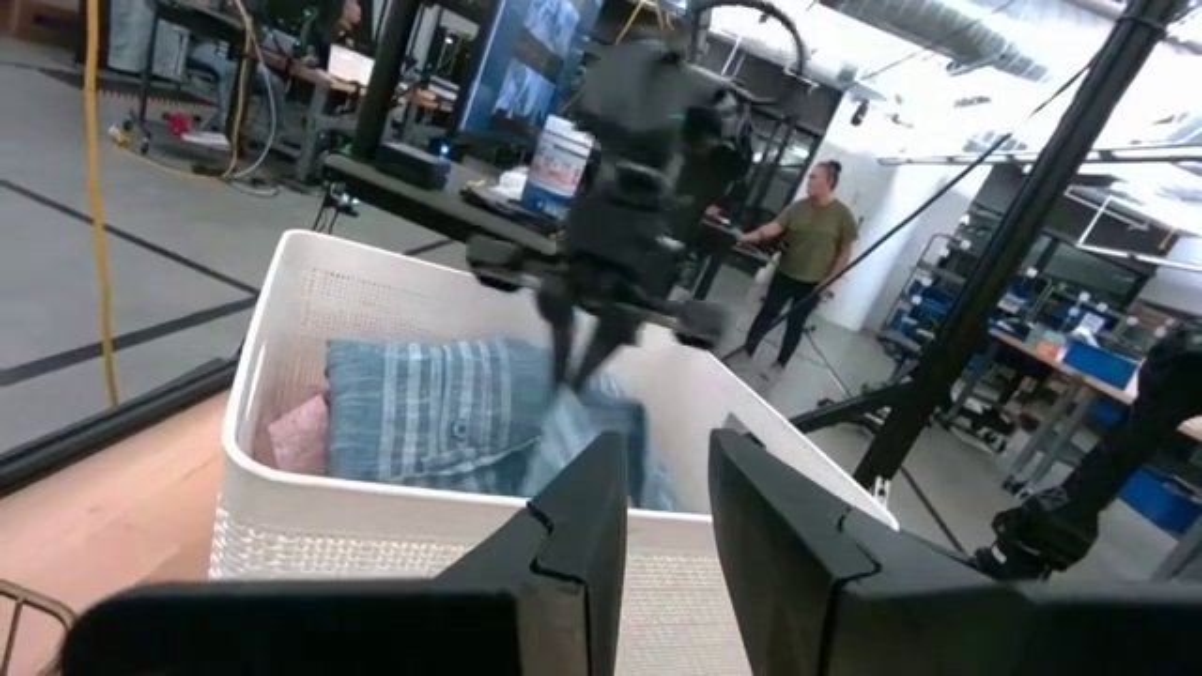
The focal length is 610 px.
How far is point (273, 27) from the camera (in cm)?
449.0
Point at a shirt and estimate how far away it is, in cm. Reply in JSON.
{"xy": [432, 423], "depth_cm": 41.0}
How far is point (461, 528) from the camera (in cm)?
23.6
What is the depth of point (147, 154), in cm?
403.0
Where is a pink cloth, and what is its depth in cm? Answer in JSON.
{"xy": [292, 432], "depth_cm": 36.5}
